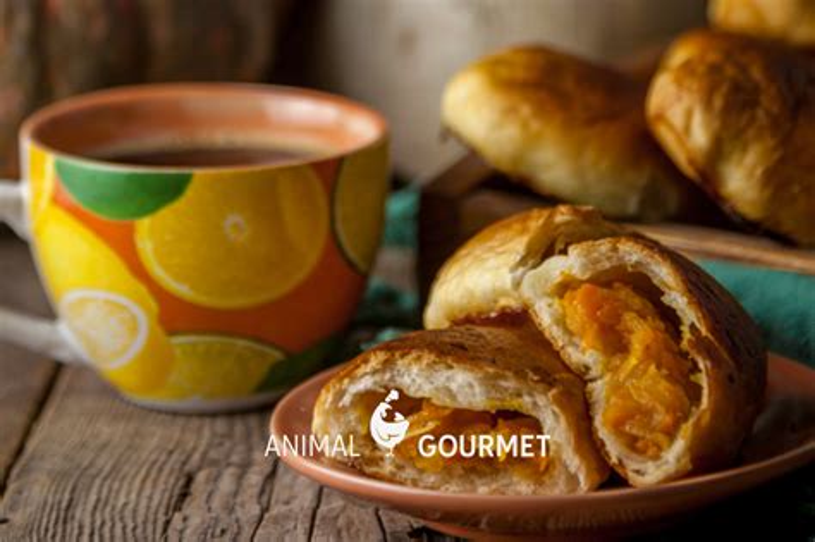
- foreground pick, the spot at <124, 226> vs the pumpkin filling at <466, 437>: the pumpkin filling at <466, 437>
- estimated depth of the golden baked pastry at <635, 344>: 52.4 centimeters
- the spot at <52, 128> depth value: 68.6 centimeters
- the spot at <90, 441> z-depth: 64.0 centimeters
- the spot at <176, 105> distance from lens: 71.5 centimeters
